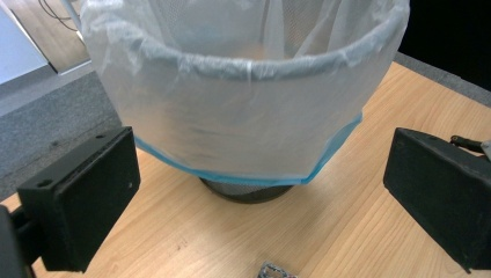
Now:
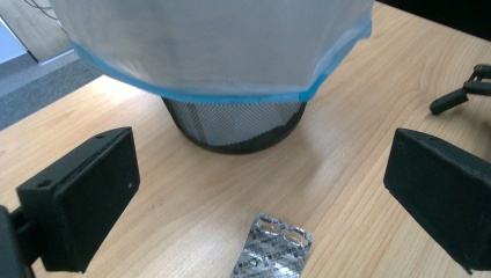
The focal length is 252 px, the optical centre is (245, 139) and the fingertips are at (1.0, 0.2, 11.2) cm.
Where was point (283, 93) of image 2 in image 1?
[287, 179]
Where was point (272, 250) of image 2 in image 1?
out of view
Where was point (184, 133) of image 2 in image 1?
[204, 183]
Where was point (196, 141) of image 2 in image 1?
[213, 190]
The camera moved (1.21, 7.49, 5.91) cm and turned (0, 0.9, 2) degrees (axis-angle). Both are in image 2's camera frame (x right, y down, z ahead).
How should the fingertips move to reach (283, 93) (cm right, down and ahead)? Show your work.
In image 1: (287, 179)
Lens distortion: small
With the camera's turn undone = (287, 179) rotated by (0, -0.9, -2) degrees = (284, 177)
Shift in y = 177 - 93 = 84 px
Pixels from centre = 177 - 139 = 38 px
Depth = (focal length * move down - pixels from centre * move ahead) / shift = (252 * 7.49 - 38 * 5.91) / 84 = (1887.48 - 224.58) / 84 = 1662.9 / 84 = 19.8 cm
Right of the camera = (x - centre x) * depth / focal length = (283 - 245) * 19.8 / 252 = 3.0 cm
Down from the camera = (y - centre y) * depth / focal length = (93 - 139) * 19.8 / 252 = -3.6 cm
From the fingertips = (right, down, depth) - fingertips = (3.0, -3.6, 19.8) - (1.0, 0.2, 11.2) = (2.0, -3.8, 8.6) cm
Is that point where the fingertips would close? no
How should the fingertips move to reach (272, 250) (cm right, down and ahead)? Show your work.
In image 1: out of view, so can't triangulate
Depth: about 23.8 cm
Right of the camera = (x - centre x) * depth / focal length = (272 - 245) * 23.8 / 252 = 2.6 cm
Down from the camera = (y - centre y) * depth / focal length = (250 - 139) * 23.8 / 252 = 10.5 cm
From the fingertips = (right, down, depth) - fingertips = (2.6, 10.5, 23.8) - (1.0, 0.2, 11.2) = (1.6, 10.3, 12.6) cm
Is that point where the fingertips would close? no
